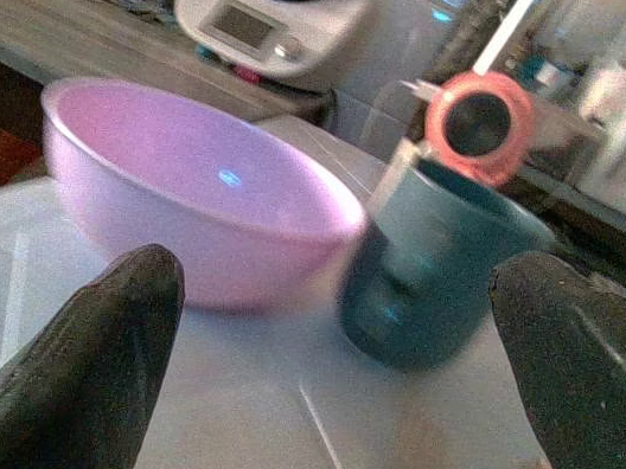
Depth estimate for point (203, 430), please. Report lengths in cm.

15.1 cm or so.

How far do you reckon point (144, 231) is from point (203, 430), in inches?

I'd say 2.9 in.

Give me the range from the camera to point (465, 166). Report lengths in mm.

636 mm or so.

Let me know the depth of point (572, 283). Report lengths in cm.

Close to 8.1 cm.

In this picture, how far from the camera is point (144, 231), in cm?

17.4 cm.

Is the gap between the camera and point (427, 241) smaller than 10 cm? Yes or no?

no

